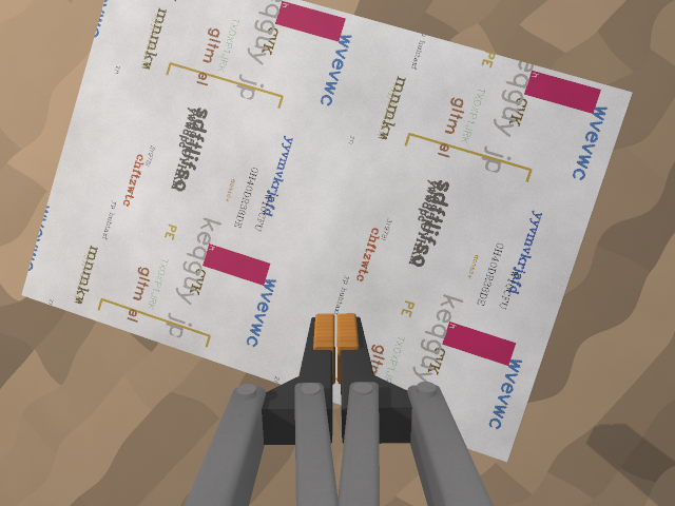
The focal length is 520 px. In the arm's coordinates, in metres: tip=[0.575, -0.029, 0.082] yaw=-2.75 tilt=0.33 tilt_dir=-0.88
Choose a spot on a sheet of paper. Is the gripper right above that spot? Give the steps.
Sheet of paper: pixel (325, 196)
Going straight down, the gripper lands at: (358, 292)
Error right in the image ≈ -0.019 m
Error up in the image ≈ 0.054 m
Image right, in the arm's axes = (cos(yaw), sin(yaw)) = (cos(-2.75), sin(-2.75)) = (-0.924, -0.382)
Image up, in the arm's axes = (-sin(yaw), cos(yaw)) = (0.382, -0.924)
Move = error right × image right + error up × image up = -0.019 × (-0.924, -0.382) + 0.054 × (0.382, -0.924) = (0.038, -0.043) m
New position = tip + move = (0.575, -0.029) + (0.038, -0.043) = (0.613, -0.072) m
Distance to move = √(0.038² + (-0.043)²) = 0.057 m
Lined up (within 0.02 m)? 0.057 ≥ 0.02, so no
